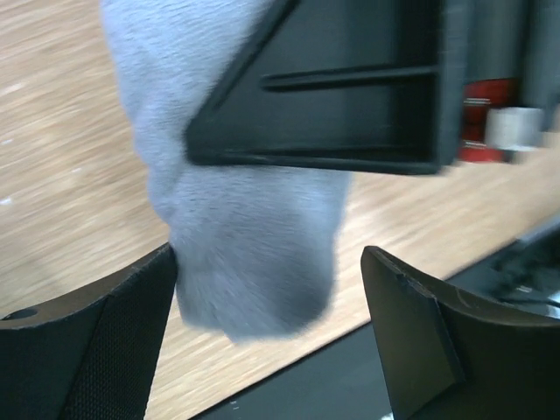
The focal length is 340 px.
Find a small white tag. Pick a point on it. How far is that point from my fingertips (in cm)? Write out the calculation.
Where the fingertips would meet: at (273, 254), depth ~ 14.9 cm
Small white tag: at (512, 127), depth ~ 7.6 cm
Forward = object depth - fingertip depth = 7.6 - 14.9 = -7.3 cm
Right of the fingertips ~ 5.5 cm
Down from the fingertips ~ -3.7 cm
Total distance = sqrt(forward**2 + right**2 + down**2) = sqrt((-7.3)**2 + 5.5**2 + (-3.7)**2) = 9.9 cm
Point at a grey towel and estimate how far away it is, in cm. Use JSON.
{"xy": [254, 234], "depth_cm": 12.0}
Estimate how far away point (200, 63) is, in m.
0.11
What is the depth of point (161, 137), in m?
0.12
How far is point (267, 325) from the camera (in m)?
0.12
